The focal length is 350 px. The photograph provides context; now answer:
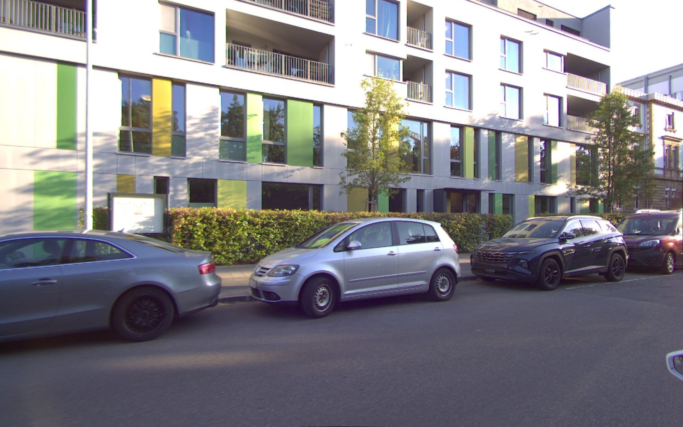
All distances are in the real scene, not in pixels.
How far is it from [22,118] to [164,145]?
14.1 ft

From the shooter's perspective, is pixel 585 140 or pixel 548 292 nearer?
pixel 548 292

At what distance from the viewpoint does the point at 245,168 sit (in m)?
15.1

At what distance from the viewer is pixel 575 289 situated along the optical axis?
24.5 ft

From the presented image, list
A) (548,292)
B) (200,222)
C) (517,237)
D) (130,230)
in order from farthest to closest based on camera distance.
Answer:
(200,222)
(130,230)
(517,237)
(548,292)

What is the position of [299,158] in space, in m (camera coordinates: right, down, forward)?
(-2.06, -2.53, 16.15)

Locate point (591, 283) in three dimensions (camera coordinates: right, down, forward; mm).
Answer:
(5891, 1531, 8333)

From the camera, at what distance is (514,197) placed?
22489mm

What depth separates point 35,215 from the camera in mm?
12004

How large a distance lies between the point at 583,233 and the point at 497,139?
1493cm

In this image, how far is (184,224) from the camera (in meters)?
10.8

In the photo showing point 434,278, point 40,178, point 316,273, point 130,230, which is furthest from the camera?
point 40,178

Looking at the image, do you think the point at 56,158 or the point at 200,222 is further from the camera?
the point at 56,158

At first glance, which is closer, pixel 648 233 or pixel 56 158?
pixel 648 233

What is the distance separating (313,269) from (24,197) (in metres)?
12.3

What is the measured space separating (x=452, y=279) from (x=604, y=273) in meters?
4.99

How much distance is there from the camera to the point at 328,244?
573 centimetres

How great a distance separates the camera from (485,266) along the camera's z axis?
8183 millimetres

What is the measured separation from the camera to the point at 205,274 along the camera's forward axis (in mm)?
4918

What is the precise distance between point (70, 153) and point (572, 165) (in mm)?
28410

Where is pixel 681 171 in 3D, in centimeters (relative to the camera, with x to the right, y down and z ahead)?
(3359, -428, 3487)

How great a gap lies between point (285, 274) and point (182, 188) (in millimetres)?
10406

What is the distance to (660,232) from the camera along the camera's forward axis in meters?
10.4
